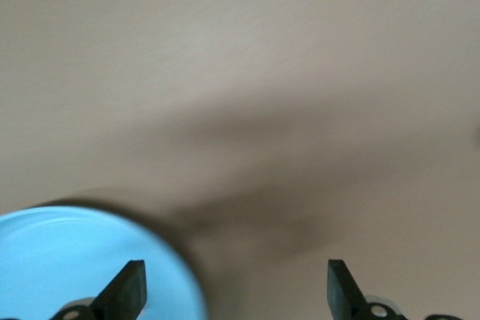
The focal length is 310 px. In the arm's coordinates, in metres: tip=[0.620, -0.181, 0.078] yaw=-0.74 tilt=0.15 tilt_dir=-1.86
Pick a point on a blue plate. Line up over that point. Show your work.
Blue plate: pixel (48, 257)
Going straight down, the gripper lands at: (236, 203)
Offset right in the image ≈ -0.150 m
Offset up in the image ≈ -0.035 m
Image right, in the arm's axes = (cos(yaw), sin(yaw)) = (cos(-0.74), sin(-0.74)) = (0.738, -0.674)
Image up, in the arm's axes = (-sin(yaw), cos(yaw)) = (0.674, 0.738)
Move = offset right * image right + offset up * image up = -0.150 * (0.738, -0.674) + (-0.035) * (0.674, 0.738) = (-0.134, 0.075) m
Target = tip + move = (0.620, -0.181) + (-0.134, 0.075) = (0.486, -0.106) m
Length of the move = sqrt((-0.134)^2 + 0.075^2) = 0.154 m
Lined up already (within 0.02 m)? 0.154 >= 0.02, so no
